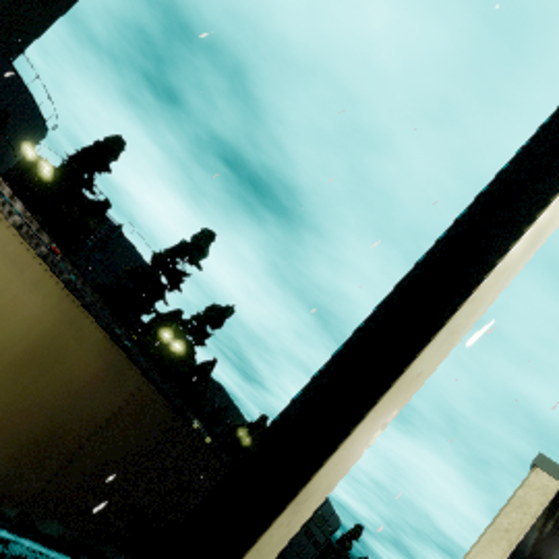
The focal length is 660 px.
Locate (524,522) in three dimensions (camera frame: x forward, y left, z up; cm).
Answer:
(560, -208, -209)

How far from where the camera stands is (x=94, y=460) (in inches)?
352

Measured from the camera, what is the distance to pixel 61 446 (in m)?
8.24

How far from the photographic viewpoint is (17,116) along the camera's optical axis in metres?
45.5

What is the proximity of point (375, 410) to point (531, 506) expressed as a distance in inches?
188

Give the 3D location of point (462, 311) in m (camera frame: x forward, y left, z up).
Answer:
(1.72, -0.47, -0.09)

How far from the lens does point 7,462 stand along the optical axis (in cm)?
763

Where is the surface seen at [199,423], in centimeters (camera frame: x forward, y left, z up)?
(1071, 133, -240)

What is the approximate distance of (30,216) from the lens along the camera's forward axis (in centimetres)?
625

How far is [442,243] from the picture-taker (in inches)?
71.8

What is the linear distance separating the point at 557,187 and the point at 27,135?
166ft

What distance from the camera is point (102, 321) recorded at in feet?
25.1

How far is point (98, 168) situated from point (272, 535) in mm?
56882

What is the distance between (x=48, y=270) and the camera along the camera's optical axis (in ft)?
21.9

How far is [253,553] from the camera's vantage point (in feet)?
4.89
